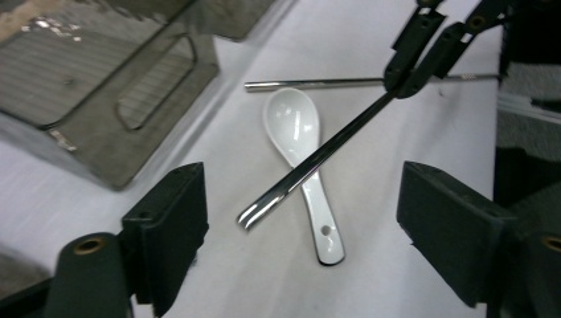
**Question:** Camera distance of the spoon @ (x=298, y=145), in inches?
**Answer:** roughly 8.5 inches

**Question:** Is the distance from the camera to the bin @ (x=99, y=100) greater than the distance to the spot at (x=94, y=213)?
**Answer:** no

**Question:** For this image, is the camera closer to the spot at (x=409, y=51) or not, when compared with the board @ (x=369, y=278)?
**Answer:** yes

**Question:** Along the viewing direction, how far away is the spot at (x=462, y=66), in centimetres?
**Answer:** roughly 27.2 centimetres

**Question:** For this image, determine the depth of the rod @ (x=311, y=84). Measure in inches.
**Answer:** roughly 10.4 inches

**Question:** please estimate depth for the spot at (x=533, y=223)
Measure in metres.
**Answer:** roughly 0.231 metres

